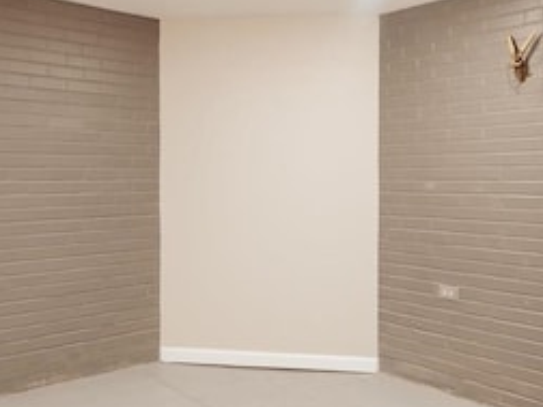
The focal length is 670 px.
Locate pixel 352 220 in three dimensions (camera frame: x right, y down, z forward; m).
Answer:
(0.52, 0.11, 4.34)

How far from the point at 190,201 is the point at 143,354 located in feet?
3.53

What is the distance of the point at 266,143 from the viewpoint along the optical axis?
443cm

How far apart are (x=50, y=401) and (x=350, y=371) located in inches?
72.5

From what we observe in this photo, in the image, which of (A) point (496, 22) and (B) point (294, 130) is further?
(B) point (294, 130)

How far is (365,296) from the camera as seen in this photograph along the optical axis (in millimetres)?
4329

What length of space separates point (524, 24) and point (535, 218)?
1022mm

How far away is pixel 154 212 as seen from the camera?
4.55m

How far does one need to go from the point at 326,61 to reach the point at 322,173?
0.73m

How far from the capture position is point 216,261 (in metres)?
4.52

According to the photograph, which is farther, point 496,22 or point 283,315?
point 283,315

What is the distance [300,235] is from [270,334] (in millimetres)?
688

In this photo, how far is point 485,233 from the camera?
373 centimetres

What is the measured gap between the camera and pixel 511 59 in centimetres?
355

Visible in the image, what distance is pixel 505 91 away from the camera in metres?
3.63

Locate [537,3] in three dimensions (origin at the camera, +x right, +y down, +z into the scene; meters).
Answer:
(1.37, -1.03, 3.47)

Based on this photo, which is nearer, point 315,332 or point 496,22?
point 496,22

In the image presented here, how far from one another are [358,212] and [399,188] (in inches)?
12.4

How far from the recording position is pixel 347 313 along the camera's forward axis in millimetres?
4347

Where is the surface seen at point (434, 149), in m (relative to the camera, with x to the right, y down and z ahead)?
(0.97, -0.32, 3.99)

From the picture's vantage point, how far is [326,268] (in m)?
4.38
